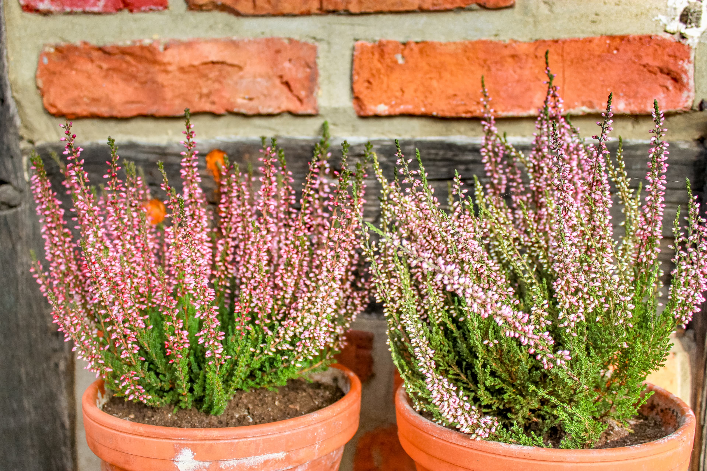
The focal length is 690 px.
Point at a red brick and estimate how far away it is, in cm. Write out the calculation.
Pixel: (520, 75)
Endpoints: (353, 78), (692, 72)
Apparent span = √((692 − 353)² + (78 − 72)²) = 339 px
Actual span ≈ 24.9 cm
Depth = focal length × actual span ÷ apparent span = 690 × 24.9 ÷ 339 = 50.7 cm
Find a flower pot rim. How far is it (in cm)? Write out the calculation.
Pixel: (556, 453)
Endpoints: (397, 412), (688, 438)
Apparent span = √((688 − 397)² + (438 − 412)²) = 292 px
Actual span ≈ 16.4 cm
Depth = focal length × actual span ÷ apparent span = 690 × 16.4 ÷ 292 = 38.8 cm
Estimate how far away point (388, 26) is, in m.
0.515
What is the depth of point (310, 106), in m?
0.527
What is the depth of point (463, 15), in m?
0.508
